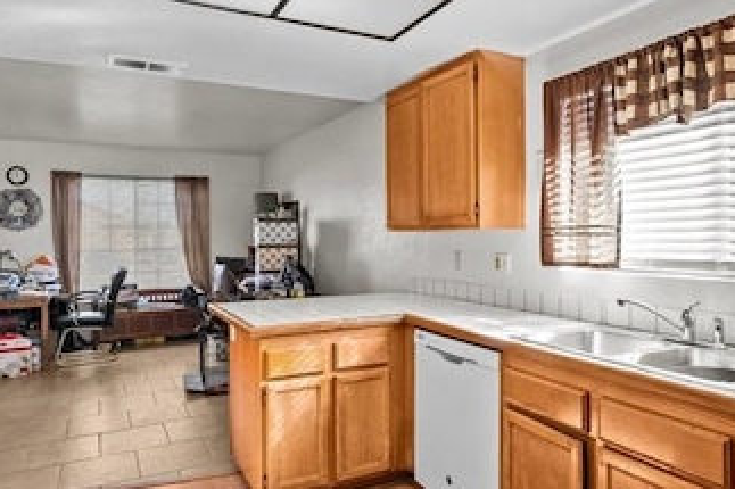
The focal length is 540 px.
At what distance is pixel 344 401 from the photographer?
2.61m

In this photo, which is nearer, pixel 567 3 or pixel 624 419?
pixel 624 419

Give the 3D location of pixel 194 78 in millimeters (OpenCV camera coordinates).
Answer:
(-1038, -989, 3202)

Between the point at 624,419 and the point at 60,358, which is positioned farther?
the point at 60,358

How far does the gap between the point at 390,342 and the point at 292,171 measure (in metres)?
3.86

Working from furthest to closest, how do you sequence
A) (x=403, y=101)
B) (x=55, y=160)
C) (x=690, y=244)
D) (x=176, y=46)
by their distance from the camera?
(x=55, y=160)
(x=403, y=101)
(x=176, y=46)
(x=690, y=244)

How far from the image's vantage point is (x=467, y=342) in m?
2.32

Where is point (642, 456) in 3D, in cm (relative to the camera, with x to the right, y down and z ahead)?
(80, 62, 159)

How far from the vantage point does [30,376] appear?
16.1ft

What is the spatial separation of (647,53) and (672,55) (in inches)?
5.1

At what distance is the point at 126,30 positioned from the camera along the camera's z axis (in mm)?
2481

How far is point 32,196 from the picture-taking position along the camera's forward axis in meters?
6.31

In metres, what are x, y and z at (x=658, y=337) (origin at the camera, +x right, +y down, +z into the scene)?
(1.16, 0.37, 2.18)

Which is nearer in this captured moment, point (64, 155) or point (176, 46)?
point (176, 46)

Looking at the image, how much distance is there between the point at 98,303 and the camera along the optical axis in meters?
6.05

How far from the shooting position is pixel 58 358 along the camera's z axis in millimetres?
5505

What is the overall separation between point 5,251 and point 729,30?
270 inches

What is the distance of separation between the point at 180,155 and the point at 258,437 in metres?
5.52

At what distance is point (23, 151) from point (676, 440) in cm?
705

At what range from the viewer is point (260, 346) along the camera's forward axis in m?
2.42

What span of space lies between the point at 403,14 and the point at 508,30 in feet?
1.78

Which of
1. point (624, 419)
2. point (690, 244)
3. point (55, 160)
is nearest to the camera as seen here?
point (624, 419)

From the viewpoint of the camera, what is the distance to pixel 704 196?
6.93 feet
